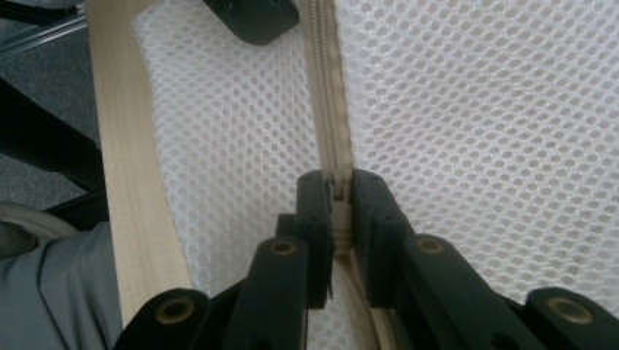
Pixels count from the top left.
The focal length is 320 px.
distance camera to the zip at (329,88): 10.3 cm
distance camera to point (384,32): 11.2 cm
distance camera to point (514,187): 11.4 cm
